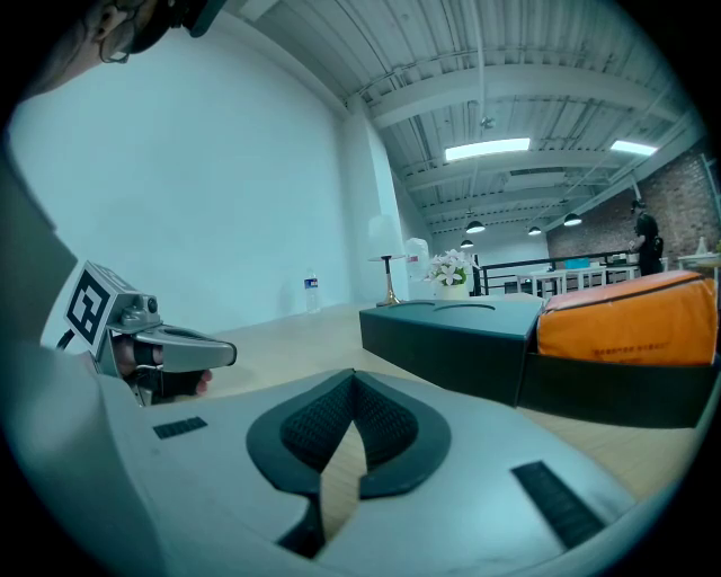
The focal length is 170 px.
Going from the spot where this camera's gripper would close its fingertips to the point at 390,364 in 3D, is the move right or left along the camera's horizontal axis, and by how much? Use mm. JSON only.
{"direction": "right", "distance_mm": 51}

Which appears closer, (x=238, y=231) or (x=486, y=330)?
(x=486, y=330)

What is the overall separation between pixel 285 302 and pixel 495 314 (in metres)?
0.76

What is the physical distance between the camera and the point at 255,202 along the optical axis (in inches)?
24.60

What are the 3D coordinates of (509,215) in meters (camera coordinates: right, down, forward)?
(3.742, -1.761, 3.234)

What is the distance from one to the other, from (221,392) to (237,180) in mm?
763

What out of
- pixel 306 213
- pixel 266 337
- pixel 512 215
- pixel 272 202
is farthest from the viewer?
pixel 512 215

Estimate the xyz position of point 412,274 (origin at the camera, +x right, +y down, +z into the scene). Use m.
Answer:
(0.568, -0.128, 1.757)

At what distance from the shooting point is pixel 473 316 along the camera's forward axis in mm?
168

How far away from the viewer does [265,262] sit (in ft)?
2.19

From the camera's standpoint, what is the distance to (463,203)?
344.1 centimetres

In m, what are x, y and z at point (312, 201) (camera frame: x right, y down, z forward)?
(-0.276, -0.504, 0.924)

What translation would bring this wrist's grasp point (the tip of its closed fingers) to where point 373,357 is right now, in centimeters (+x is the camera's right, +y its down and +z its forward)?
(2.9, 5.8, 14.6)

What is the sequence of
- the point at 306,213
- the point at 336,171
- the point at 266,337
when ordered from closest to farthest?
the point at 266,337, the point at 306,213, the point at 336,171

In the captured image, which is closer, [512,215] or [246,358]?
[246,358]

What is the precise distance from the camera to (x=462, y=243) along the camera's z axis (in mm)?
3792

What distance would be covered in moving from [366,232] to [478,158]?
2737 millimetres

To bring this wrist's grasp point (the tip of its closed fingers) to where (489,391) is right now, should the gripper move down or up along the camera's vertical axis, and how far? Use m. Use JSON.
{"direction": "down", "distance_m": 0.038}

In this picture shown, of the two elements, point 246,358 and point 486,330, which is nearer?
point 486,330

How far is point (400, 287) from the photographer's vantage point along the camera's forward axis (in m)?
1.37

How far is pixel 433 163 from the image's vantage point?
2406 mm

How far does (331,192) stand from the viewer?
1083 millimetres

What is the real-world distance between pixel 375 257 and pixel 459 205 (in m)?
4.10

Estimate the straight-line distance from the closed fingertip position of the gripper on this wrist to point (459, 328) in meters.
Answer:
0.11

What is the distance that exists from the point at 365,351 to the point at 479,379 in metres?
0.19

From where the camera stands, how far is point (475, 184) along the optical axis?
9.136 ft

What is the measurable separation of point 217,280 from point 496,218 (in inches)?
202.50
